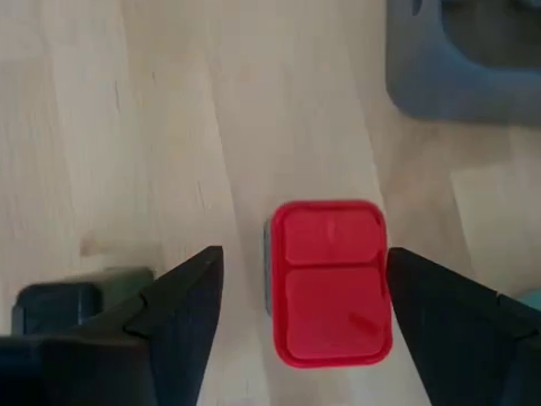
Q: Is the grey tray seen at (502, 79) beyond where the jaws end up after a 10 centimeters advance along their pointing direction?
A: no
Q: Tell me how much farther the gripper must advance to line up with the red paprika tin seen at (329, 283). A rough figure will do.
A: 3 centimeters
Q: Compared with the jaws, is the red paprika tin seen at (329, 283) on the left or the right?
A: right
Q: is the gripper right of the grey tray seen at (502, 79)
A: no
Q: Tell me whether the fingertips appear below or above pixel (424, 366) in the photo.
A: above
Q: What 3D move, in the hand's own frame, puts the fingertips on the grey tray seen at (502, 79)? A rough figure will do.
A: right by 9 centimeters / up by 5 centimeters / forward by 7 centimeters
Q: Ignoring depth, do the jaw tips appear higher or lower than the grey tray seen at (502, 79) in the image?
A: lower
